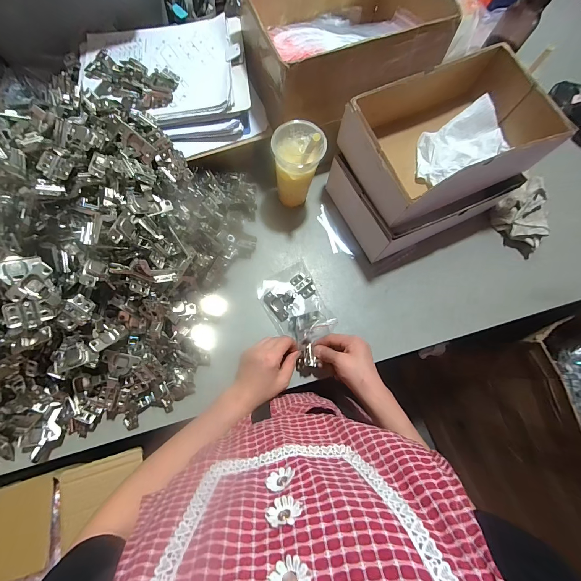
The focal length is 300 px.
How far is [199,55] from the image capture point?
1.796 ft

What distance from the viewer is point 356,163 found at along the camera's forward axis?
53.3 cm

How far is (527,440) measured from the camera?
78.6cm

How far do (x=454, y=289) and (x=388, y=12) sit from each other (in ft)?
1.906

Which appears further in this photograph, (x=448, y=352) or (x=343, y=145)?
(x=448, y=352)

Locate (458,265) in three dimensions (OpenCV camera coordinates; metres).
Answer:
(0.338, -0.052, 0.627)

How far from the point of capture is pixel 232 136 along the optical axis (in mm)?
540

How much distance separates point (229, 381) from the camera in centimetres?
53.2

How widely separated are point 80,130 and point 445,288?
68.3 centimetres

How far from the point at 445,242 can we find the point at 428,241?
0.036m

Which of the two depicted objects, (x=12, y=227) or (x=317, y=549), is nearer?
(x=317, y=549)

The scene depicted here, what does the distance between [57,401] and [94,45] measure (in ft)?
2.211

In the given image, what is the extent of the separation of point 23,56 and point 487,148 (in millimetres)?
931

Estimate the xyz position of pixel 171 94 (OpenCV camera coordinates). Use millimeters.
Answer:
(-217, -356, 523)

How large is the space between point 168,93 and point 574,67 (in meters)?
1.106

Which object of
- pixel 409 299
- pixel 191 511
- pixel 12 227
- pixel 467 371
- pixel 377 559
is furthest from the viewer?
pixel 467 371

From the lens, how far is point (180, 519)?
229 mm

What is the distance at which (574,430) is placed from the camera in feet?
2.156

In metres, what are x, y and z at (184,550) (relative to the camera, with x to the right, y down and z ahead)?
(-0.075, 0.183, 0.208)

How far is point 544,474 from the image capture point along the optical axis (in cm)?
76.9

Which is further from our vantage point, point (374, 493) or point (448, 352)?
point (448, 352)

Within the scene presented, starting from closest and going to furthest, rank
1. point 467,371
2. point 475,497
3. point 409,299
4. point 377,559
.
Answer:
point 377,559
point 409,299
point 467,371
point 475,497

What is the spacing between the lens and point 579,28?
854mm
